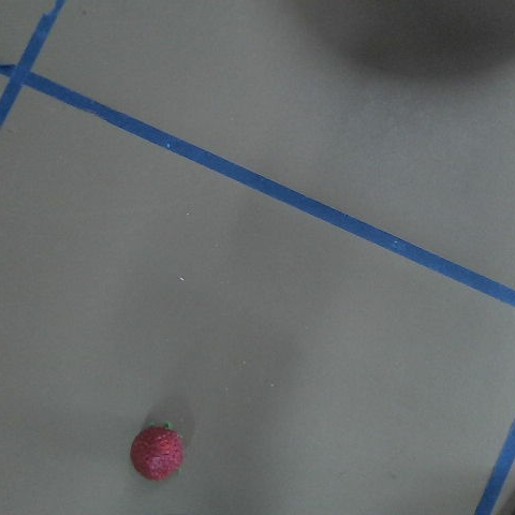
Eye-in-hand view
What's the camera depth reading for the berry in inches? 11.5 inches
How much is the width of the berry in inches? 1.3 inches
